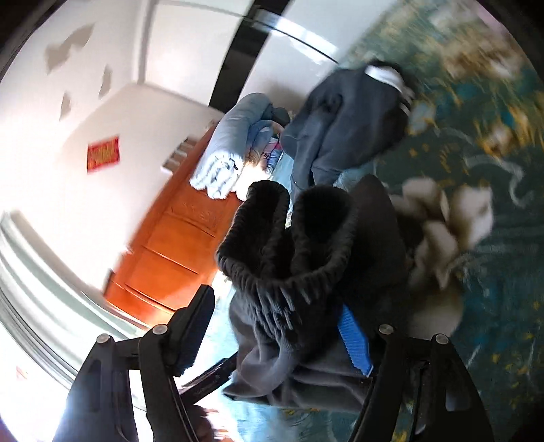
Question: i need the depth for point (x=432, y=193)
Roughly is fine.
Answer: 139 mm

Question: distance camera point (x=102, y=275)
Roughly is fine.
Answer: 1072 mm

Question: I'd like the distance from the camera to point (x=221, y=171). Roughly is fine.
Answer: 1146 mm

